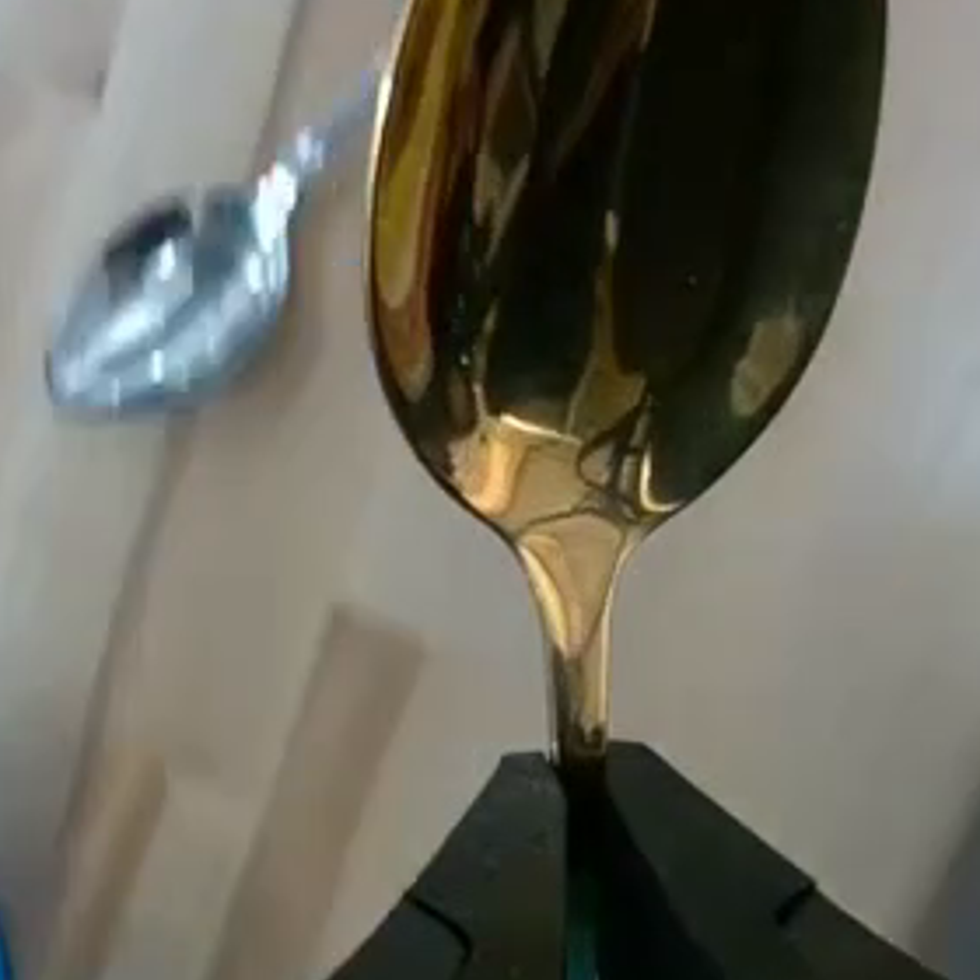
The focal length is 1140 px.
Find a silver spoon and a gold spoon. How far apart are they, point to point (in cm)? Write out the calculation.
Silver spoon: at (183, 292), depth ≈ 23.5 cm
Gold spoon: at (628, 131), depth ≈ 9.6 cm
Offset across the image ≈ 7.5 cm
Depth offset = 23.5 - 9.6 = 13.9 cm
Distance = √(offset across the image² + depth offset²) = √(7.5² + 13.9²) = 15.8 cm
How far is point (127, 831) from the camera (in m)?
0.28
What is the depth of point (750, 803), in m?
0.24
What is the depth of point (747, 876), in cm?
7.7
